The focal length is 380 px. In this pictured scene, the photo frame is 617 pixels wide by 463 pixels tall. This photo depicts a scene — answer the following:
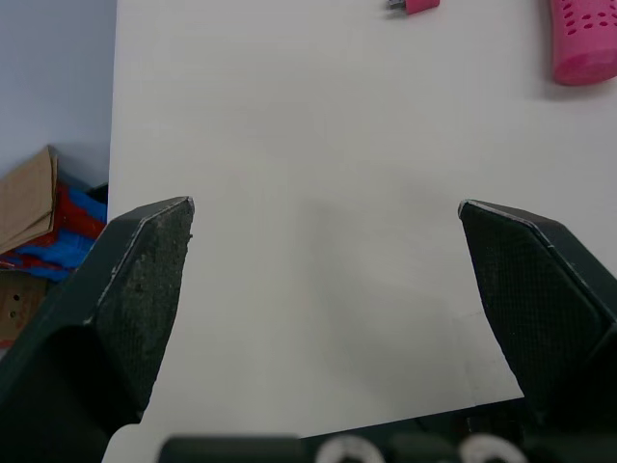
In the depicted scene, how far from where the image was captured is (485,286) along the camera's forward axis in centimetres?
8.7

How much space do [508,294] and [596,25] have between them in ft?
0.469

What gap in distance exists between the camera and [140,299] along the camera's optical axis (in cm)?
6.6

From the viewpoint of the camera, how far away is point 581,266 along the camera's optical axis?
0.202 feet

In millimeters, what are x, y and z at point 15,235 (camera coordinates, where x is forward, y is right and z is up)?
(865, -679, -8)

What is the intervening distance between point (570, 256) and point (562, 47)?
142 mm

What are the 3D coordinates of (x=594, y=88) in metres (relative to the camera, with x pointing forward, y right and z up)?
(0.152, 0.116, 0.059)

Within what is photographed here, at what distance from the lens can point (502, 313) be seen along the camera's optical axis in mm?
79

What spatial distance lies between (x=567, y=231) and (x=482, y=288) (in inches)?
0.96

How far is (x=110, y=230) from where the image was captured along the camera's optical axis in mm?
70

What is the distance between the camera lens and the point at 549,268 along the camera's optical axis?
0.212ft

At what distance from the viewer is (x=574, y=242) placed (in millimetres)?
67

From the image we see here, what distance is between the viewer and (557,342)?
0.063 meters

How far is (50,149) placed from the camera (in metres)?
0.883

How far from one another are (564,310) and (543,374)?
0.044 feet

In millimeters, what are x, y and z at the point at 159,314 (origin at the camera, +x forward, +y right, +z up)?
(75, -30, -16)

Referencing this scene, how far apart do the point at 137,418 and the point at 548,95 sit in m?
0.184
